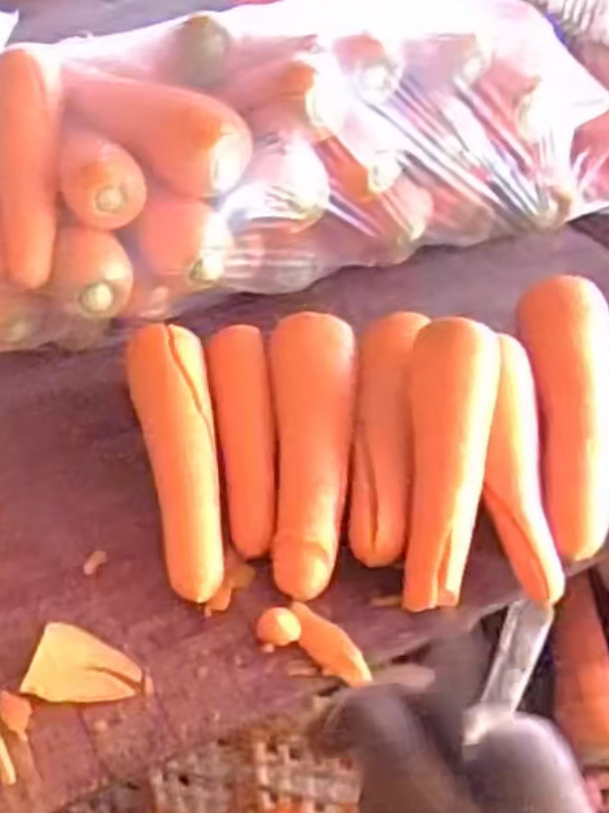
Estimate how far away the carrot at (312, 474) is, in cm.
62.0
